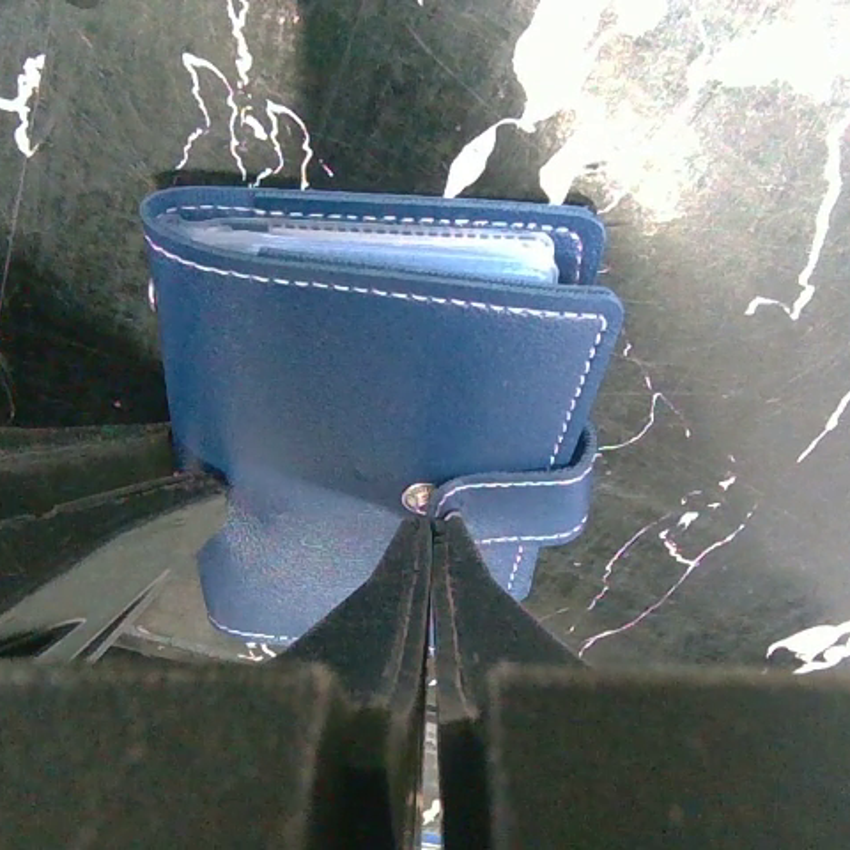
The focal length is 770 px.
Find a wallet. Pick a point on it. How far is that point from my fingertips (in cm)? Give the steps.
Where the fingertips would meet: pixel (432, 531), depth ≈ 14.9 cm
Wallet: pixel (392, 326), depth ≈ 12.0 cm
Forward = object depth - fingertip depth = 12.0 - 14.9 = -2.9 cm
Right of the fingertips ≈ -0.6 cm
Down from the fingertips ≈ -3.6 cm
Straight-line distance = sqrt(forward^2 + right^2 + down^2) = sqrt((-2.9)^2 + (-0.6)^2 + (-3.6)^2) = 4.7 cm
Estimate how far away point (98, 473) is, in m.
0.143
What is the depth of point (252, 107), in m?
0.116
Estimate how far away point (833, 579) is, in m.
0.195
